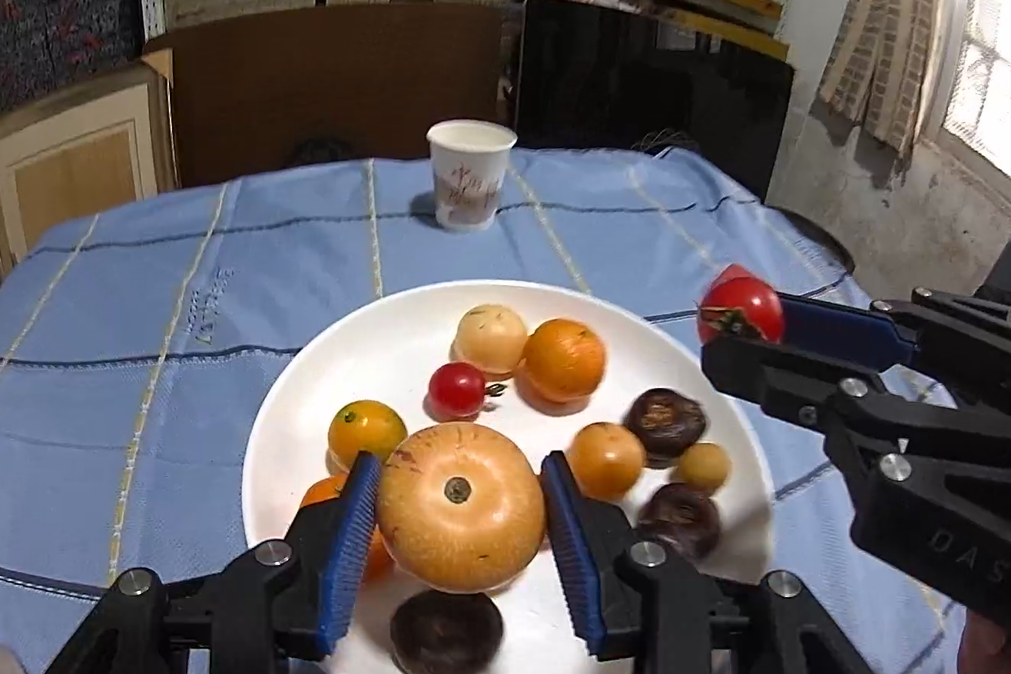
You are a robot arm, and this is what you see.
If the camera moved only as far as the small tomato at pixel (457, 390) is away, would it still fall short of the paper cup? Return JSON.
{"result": "yes"}
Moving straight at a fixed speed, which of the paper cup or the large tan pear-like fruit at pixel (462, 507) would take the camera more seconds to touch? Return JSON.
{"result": "the paper cup"}
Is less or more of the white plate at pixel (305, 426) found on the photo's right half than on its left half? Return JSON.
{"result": "less"}
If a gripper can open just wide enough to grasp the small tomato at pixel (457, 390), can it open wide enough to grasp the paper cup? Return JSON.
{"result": "no"}
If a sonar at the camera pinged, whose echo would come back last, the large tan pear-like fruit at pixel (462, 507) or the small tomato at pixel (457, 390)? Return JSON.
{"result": "the small tomato"}
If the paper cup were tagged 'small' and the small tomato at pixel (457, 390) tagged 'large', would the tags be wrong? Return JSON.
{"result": "yes"}
